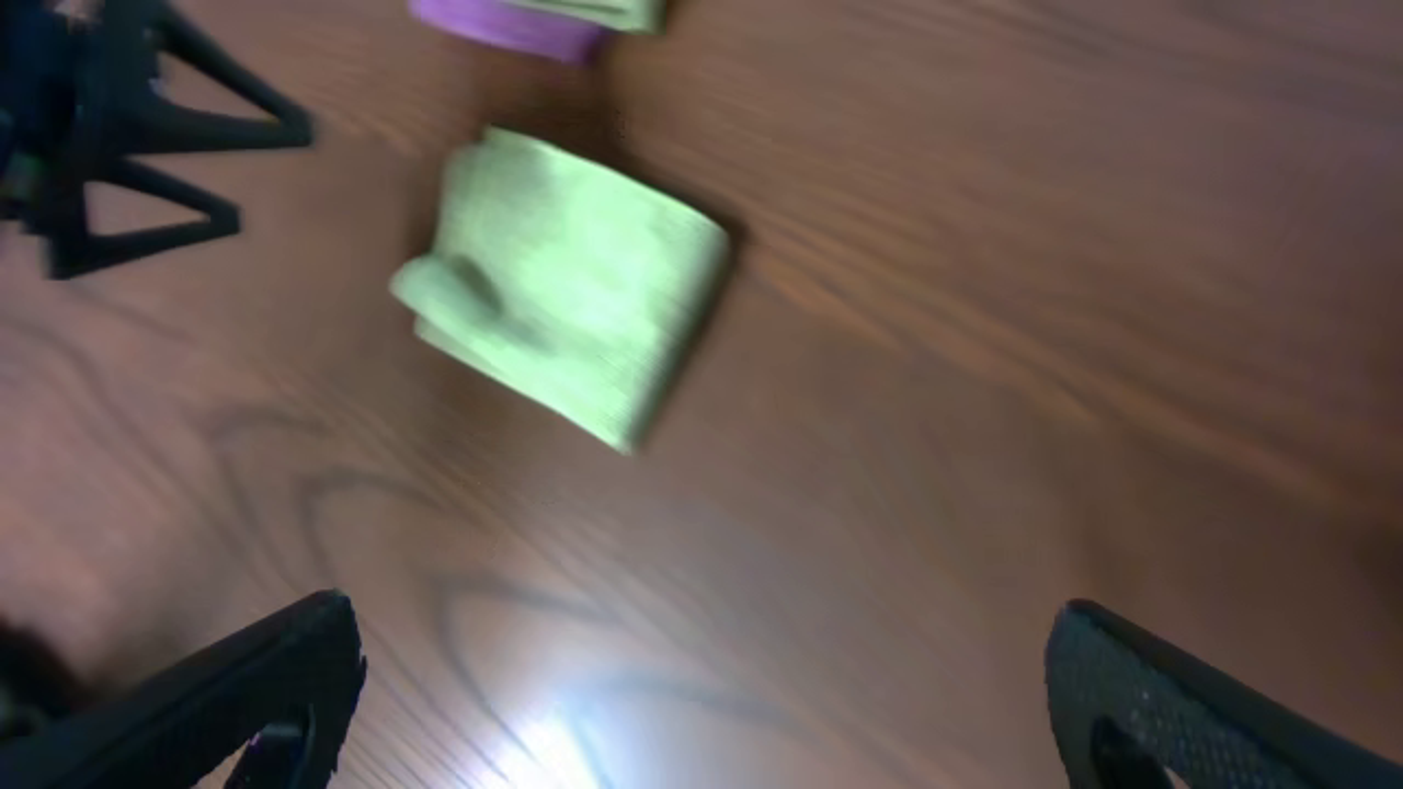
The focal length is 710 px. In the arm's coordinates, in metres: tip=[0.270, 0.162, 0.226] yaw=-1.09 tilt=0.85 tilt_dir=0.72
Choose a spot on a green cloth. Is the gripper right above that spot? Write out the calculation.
Green cloth: pixel (557, 288)
Going straight down, the gripper lands at: (839, 673)
Error right in the image ≈ -0.129 m
Error up in the image ≈ 0.187 m
Image right, in the arm's axes = (cos(yaw), sin(yaw)) = (cos(-1.09), sin(-1.09)) = (0.462, -0.887)
Image up, in the arm's axes = (-sin(yaw), cos(yaw)) = (0.887, 0.462)
Move = error right * image right + error up * image up = -0.129 * (0.462, -0.887) + 0.187 * (0.887, 0.462) = (0.106, 0.201) m
Target = tip + move = (0.270, 0.162) + (0.106, 0.201) = (0.376, 0.363) m
Length of the move = sqrt(0.106^2 + 0.201^2) = 0.227 m
Lined up (within 0.02 m)? 0.227 >= 0.02, so no
